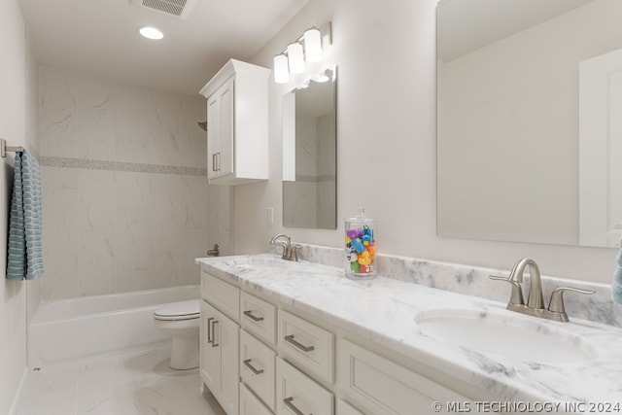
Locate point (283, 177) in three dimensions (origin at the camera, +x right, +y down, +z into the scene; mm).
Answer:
(-191, -208, 2379)

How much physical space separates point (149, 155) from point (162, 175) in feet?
0.81

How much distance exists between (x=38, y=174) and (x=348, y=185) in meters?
1.99

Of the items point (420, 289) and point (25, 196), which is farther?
point (25, 196)

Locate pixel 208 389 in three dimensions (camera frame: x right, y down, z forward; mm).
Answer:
(-645, 1143, 2172)

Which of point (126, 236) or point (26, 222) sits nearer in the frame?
point (26, 222)

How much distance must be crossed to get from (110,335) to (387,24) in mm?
3013

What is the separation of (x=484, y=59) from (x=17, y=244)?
2.39m

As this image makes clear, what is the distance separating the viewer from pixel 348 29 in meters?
1.84

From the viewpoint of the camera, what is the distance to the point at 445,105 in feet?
4.39

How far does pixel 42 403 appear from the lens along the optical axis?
6.89 feet

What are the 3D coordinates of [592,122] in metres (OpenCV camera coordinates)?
(0.77, -0.23, 0.95)

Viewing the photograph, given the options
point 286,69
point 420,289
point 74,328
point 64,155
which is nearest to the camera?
point 420,289

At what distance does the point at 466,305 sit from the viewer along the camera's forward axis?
1.07m

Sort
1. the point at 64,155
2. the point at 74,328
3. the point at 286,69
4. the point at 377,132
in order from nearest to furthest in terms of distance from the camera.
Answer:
the point at 377,132, the point at 286,69, the point at 74,328, the point at 64,155

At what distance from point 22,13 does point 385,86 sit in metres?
2.41

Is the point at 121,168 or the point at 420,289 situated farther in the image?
the point at 121,168

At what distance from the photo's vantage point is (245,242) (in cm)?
294

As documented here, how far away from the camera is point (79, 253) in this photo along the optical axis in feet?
10.6

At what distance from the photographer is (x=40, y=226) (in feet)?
6.95

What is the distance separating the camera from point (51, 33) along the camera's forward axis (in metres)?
2.51

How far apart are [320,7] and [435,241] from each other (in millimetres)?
1555

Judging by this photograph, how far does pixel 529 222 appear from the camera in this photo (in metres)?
1.09
